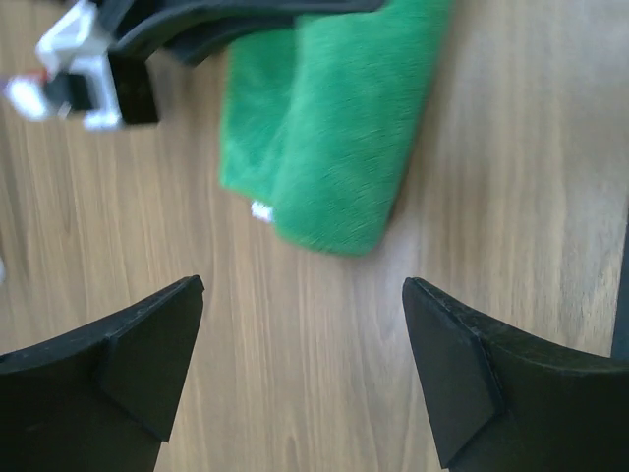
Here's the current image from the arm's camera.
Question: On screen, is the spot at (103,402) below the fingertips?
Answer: Yes.

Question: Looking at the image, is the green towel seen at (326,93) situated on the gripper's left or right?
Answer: Right.

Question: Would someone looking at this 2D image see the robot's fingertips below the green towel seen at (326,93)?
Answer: Yes.

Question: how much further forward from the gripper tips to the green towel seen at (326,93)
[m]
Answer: 0.075 m.

